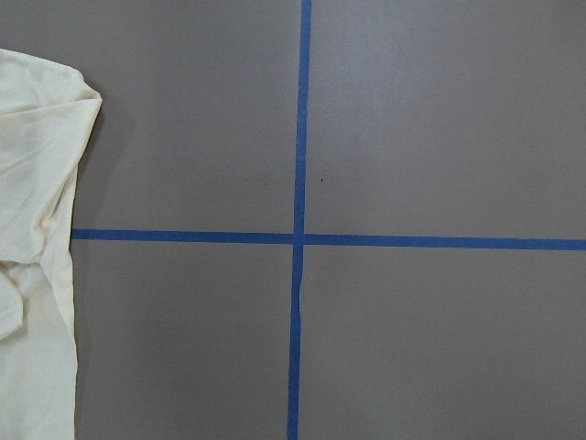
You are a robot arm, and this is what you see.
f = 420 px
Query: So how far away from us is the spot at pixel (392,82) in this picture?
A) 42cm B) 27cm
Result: A
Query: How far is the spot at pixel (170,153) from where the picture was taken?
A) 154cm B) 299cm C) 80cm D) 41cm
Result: D
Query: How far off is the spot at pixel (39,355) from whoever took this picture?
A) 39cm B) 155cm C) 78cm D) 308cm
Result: A
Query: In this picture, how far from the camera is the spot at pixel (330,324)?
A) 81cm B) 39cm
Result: B
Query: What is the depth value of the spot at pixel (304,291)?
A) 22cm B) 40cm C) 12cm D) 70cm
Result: B
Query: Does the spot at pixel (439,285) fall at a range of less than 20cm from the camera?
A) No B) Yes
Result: A
